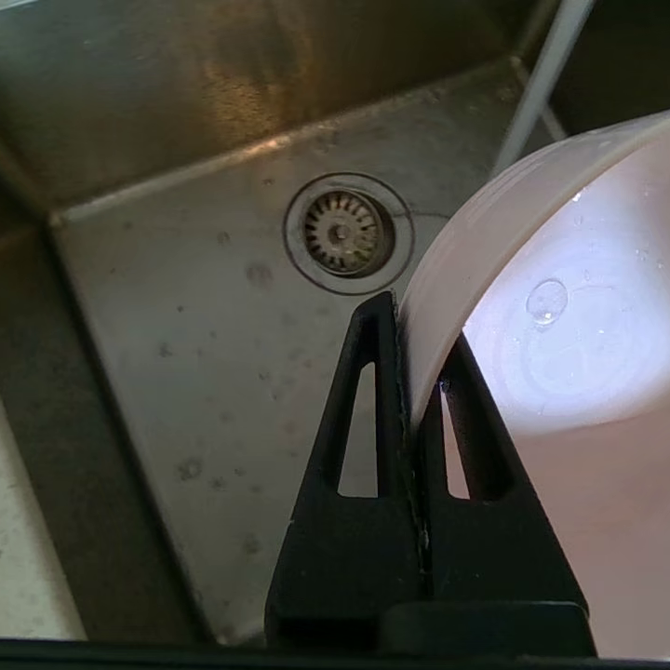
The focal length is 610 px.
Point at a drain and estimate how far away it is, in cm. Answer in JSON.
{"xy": [346, 229], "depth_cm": 53.3}
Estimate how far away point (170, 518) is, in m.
0.453
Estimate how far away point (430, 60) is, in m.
0.503
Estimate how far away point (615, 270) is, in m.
0.159
